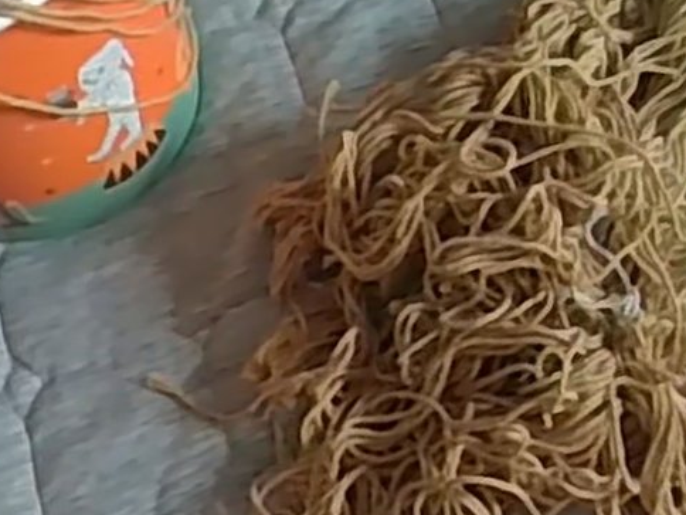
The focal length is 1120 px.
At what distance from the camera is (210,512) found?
1.305ft

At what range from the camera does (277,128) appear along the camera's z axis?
46.2 cm

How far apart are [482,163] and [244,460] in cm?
13.5

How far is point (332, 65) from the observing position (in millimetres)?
472

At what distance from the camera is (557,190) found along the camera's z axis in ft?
1.20

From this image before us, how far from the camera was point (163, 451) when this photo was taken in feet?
1.34

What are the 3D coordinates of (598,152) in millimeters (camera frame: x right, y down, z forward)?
(86, -36, 370)

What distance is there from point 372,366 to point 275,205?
7.3cm

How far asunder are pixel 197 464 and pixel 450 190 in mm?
131

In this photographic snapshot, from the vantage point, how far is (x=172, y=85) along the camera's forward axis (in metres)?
0.44

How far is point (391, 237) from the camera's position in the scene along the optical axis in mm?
383

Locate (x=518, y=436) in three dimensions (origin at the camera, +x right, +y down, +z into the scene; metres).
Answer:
(0.055, 0.056, 0.348)

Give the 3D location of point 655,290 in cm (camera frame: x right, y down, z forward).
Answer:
(10.8, 1.1, 37.4)

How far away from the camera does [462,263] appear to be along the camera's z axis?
365 mm

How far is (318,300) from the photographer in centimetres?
41.9

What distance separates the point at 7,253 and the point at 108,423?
0.09 meters
